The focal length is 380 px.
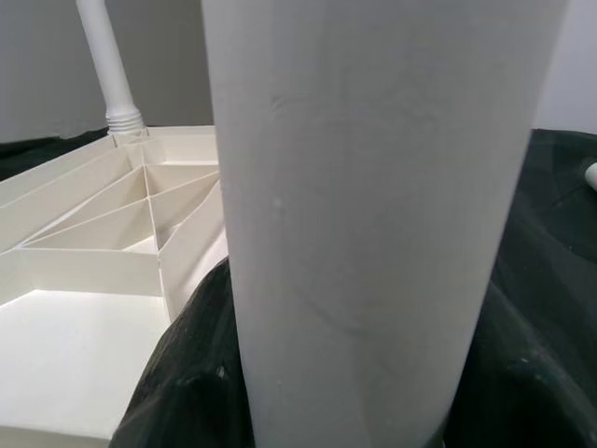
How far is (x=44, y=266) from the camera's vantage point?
24.3 centimetres

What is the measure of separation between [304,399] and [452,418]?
2.5 centimetres

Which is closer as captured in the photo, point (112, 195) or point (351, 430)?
point (351, 430)

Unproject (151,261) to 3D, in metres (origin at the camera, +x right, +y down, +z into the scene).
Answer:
(-0.089, 0.025, 0.227)

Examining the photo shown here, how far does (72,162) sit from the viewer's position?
0.394 metres

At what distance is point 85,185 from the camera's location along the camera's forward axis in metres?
0.388

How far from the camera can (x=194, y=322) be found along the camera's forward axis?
0.207 feet

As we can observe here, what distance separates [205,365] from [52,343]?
194mm

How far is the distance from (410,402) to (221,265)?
43 millimetres

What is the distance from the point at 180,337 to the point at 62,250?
0.221m

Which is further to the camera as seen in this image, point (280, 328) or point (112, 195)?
point (112, 195)

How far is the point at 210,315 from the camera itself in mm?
64

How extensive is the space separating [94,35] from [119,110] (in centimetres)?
8.8

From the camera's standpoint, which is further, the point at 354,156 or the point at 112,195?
the point at 112,195

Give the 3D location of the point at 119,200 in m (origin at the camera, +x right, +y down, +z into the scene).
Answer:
(-0.168, -0.018, 0.353)

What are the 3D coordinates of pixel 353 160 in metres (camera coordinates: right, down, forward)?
(0.007, -0.008, 0.049)

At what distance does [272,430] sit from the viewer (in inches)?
2.41

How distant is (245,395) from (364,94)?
0.049 metres

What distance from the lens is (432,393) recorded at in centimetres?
5.6

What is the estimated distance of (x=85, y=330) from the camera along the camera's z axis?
0.210m

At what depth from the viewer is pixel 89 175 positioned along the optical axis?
398 mm
